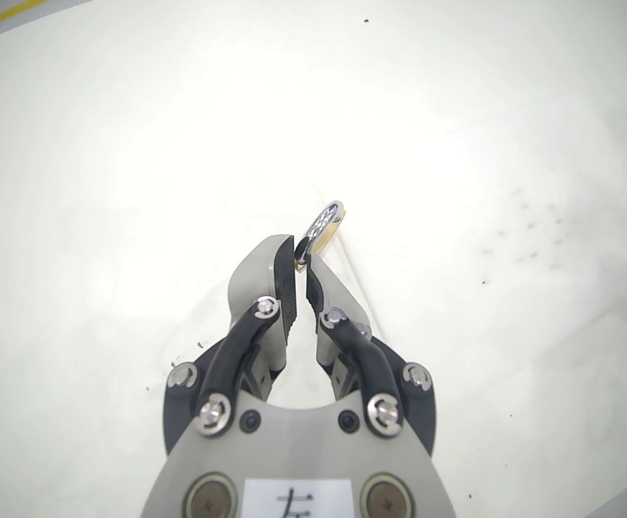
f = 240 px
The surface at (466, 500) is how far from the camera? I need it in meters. 0.171 m
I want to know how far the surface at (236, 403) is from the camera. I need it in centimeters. 6.4 cm
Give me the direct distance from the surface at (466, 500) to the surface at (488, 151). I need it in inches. 11.6 in
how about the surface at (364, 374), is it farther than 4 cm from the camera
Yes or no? yes
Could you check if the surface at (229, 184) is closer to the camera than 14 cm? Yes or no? no
